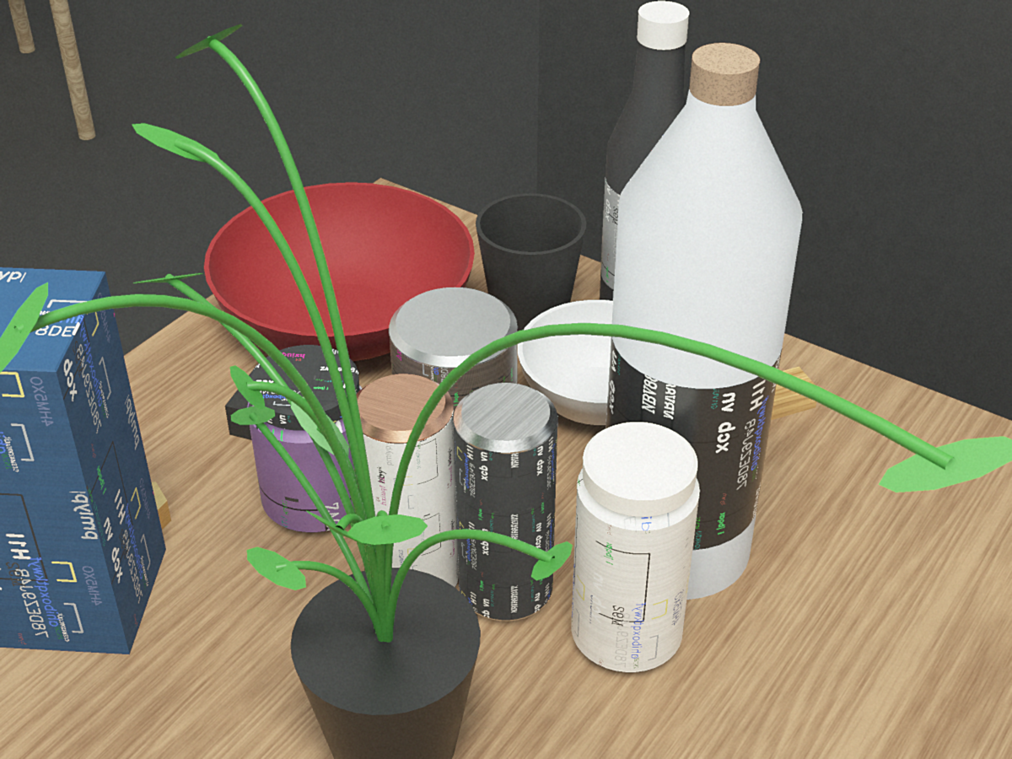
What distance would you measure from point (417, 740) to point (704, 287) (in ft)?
0.824

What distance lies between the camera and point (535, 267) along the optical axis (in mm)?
936

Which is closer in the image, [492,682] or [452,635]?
[452,635]

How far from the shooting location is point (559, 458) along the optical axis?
0.894 meters

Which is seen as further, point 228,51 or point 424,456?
point 424,456

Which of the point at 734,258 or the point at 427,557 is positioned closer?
the point at 734,258

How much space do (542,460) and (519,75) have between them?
2054mm

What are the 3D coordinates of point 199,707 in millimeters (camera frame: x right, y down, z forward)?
(-160, 172, 747)

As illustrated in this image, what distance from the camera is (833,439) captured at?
2.978 ft

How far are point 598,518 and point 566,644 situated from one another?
11.4 centimetres

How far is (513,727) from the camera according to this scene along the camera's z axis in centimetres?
73.7

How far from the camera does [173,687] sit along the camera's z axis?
2.484 ft

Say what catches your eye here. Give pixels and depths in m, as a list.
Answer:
- can [505,496]: 0.726 m
- bottle [710,288]: 0.667 m

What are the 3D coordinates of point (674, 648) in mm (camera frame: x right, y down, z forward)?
(90, 144, 763)

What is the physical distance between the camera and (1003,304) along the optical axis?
1.167 metres

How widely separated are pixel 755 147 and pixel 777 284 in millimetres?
69

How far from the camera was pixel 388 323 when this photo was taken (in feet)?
3.265

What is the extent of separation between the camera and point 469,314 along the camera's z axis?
82.7 centimetres
